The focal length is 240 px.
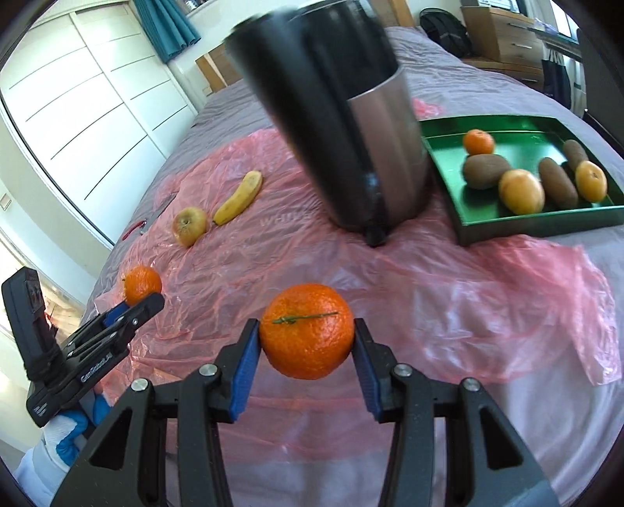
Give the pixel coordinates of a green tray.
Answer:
(519,224)

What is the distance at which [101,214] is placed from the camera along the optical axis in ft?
2.71

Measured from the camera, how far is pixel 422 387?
0.06 meters

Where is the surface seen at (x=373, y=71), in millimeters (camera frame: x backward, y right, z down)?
(-124, 48, -133)

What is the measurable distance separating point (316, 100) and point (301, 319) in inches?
3.97

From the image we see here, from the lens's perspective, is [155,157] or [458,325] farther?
[155,157]

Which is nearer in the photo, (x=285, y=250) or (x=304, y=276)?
(x=304, y=276)

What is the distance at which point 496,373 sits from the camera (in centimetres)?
10.6

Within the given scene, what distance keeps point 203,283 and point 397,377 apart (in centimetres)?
27.9

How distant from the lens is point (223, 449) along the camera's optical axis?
0.503 ft

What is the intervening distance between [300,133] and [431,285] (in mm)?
138

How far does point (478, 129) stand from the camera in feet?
0.84

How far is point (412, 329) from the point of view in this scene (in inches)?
6.04

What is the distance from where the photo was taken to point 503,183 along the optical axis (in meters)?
0.17

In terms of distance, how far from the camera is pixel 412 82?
459 mm

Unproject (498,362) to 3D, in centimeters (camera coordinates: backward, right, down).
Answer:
(-10.7, 12.5, 6.5)

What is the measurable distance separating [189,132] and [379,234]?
1.36 m

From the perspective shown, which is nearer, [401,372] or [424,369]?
[401,372]
